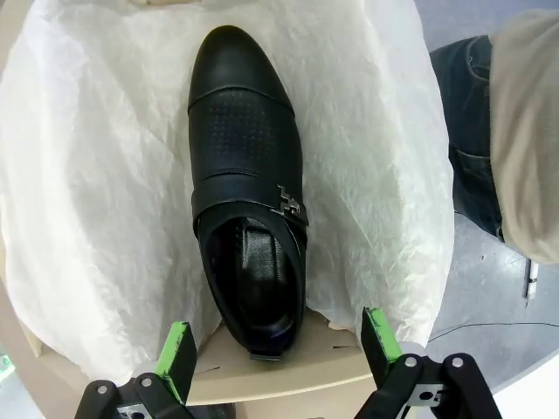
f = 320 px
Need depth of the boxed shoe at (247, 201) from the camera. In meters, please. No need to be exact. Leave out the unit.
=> 0.20
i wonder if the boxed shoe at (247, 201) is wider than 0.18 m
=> no
